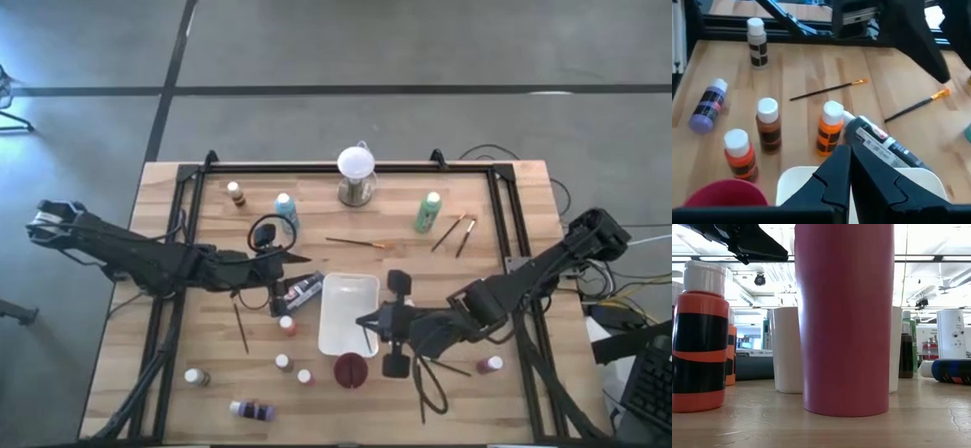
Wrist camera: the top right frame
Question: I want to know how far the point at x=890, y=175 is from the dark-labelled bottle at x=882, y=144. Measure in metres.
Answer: 0.293 m

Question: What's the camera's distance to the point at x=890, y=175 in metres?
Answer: 0.074 m

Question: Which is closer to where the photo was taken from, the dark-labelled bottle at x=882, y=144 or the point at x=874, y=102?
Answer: The dark-labelled bottle at x=882, y=144

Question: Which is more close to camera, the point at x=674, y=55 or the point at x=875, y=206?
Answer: The point at x=875, y=206

